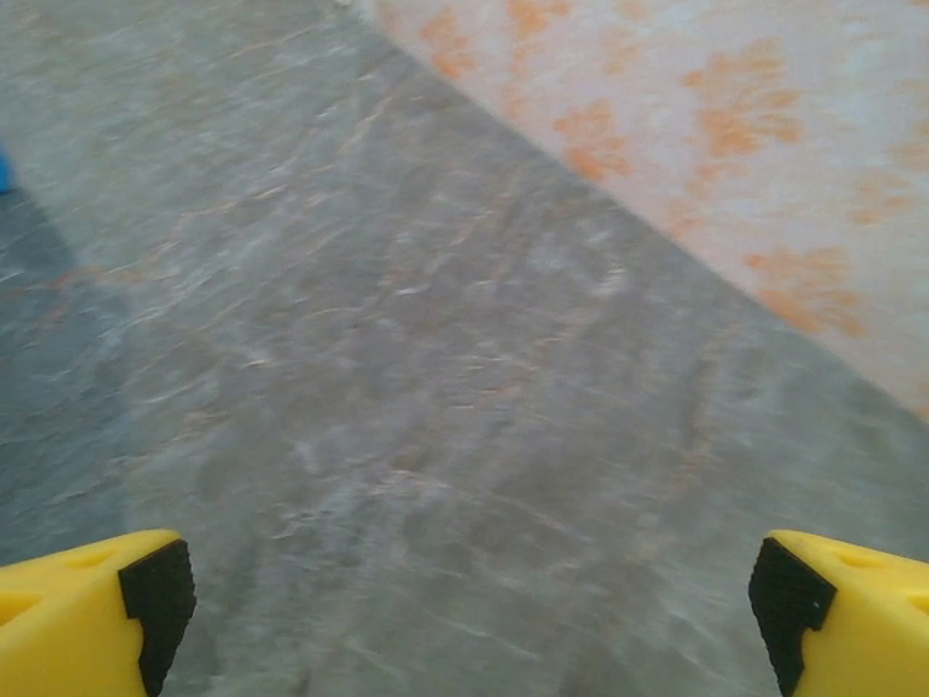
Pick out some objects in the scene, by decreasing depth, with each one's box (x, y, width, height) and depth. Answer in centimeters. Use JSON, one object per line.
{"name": "orange floral white cloth", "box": [367, 0, 562, 418], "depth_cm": 24.4}
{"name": "blue object", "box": [0, 150, 15, 45], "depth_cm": 22.9}

